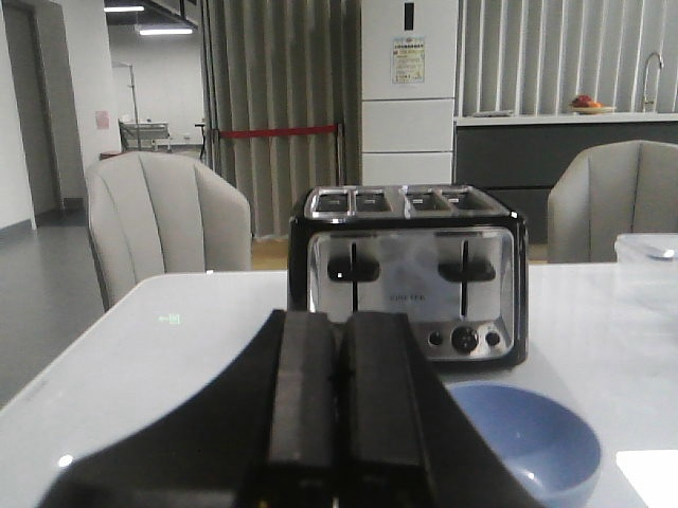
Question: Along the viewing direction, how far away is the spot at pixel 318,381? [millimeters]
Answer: Around 90 millimeters

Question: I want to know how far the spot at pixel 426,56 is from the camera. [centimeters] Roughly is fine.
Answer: Around 325 centimeters

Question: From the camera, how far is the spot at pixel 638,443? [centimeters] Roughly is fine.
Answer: Around 45 centimeters

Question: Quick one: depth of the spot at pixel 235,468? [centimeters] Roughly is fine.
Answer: Around 6 centimeters

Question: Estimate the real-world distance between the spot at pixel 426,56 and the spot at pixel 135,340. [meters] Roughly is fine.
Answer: Around 2.96 meters

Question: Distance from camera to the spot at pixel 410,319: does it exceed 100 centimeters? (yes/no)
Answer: No

